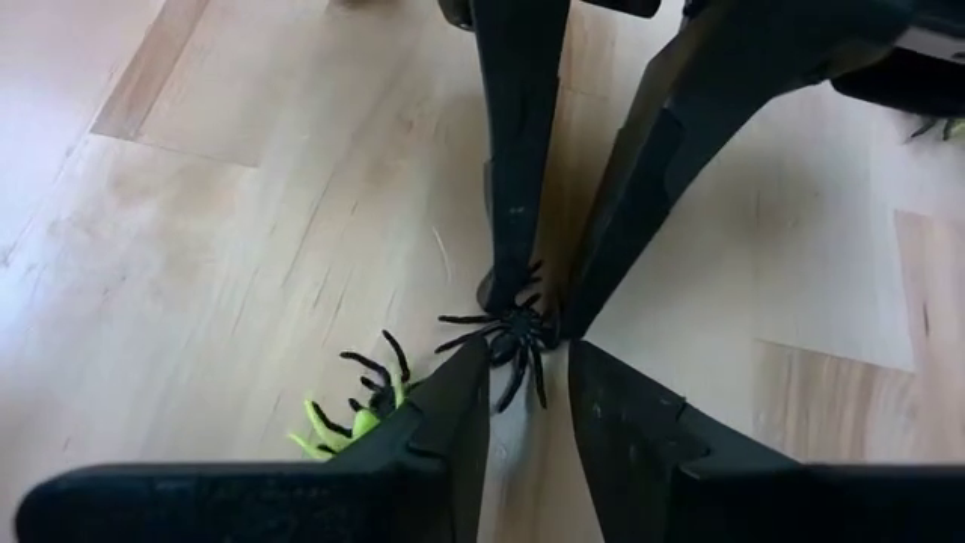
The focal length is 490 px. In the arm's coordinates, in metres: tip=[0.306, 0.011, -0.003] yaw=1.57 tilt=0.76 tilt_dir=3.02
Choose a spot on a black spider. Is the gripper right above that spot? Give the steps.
Black spider: pixel (511, 337)
Spot straight below the gripper: (529, 364)
Offset right in the image ~ -0.004 m
Offset up in the image ~ 0.007 m
Image right, in the arm's axes = (cos(yaw), sin(yaw)) = (cos(1.57), sin(1.57)) = (0.001, 1.000)
Image up, in the arm's axes = (-sin(yaw), cos(yaw)) = (-1.000, 0.001)
Move = offset right * image right + offset up * image up = -0.004 * (0.001, 1.000) + 0.007 * (-1.000, 0.001) = (-0.007, -0.004) m
Goal = tip + move = (0.306, 0.011) + (-0.007, -0.004) = (0.299, 0.007) m
Distance to move = sqrt((-0.007)**2 + (-0.004)**2) = 0.008 m
Lined up (within 0.02 m)? 0.008 < 0.02, so yes
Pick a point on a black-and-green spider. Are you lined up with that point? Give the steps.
Black-and-green spider: pixel (355, 404)
Spot straight below the gripper: (529, 364)
Offset right in the image ~ -0.038 m
Offset up in the image ~ -0.009 m
Image right, in the arm's axes = (cos(yaw), sin(yaw)) = (cos(1.57), sin(1.57)) = (0.001, 1.000)
Image up, in the arm's axes = (-sin(yaw), cos(yaw)) = (-1.000, 0.001)
Move = offset right * image right + offset up * image up = -0.038 * (0.001, 1.000) + (-0.009) * (-1.000, 0.001) = (0.009, -0.038) m
Goal = tip + move = (0.306, 0.011) + (0.009, -0.038) = (0.315, -0.027) m
Distance to move = sqrt(0.009**2 + (-0.038)**2) = 0.039 m
Lined up (within 0.02 m)? 0.039 >= 0.02, so no
